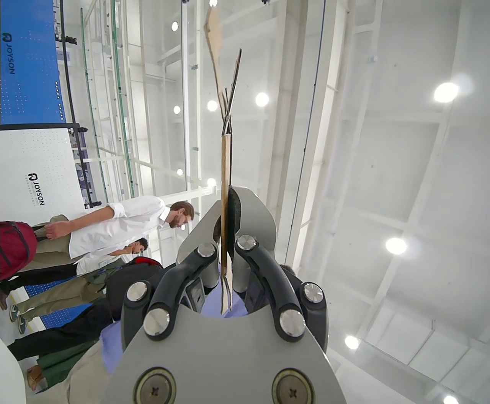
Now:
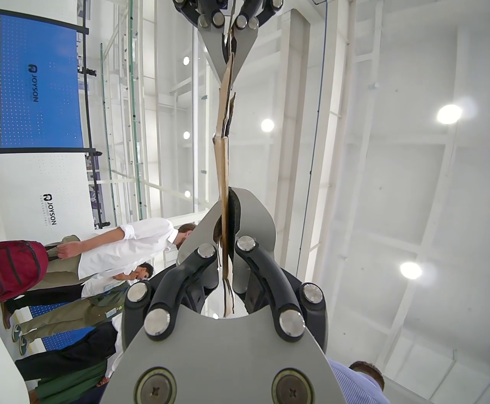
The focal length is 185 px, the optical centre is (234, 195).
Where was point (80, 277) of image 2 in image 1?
[72, 257]
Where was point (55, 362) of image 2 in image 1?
[55, 338]
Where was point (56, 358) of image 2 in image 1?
[55, 334]
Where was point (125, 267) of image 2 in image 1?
[118, 246]
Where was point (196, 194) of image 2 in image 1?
[189, 172]
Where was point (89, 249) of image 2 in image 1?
[78, 228]
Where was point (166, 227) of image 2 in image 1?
[157, 205]
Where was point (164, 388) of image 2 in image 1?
on the gripper
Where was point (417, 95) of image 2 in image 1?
[416, 71]
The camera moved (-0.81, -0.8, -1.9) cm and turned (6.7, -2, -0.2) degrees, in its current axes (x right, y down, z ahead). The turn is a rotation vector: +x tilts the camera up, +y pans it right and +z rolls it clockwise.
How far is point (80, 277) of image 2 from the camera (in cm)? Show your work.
Match in image 1: (72, 257)
Lens distortion: small
With the camera's turn undone = (72, 257) rotated by (-6.7, 2, 0.2) degrees = (76, 279)
Shift in x = 76 - 80 = -4 px, too small to triangulate
Estimated depth ≈ 114.3 cm
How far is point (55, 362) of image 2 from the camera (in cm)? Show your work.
Match in image 1: (55, 338)
Lens distortion: too large to triangulate
Estimated depth ≈ 137.1 cm
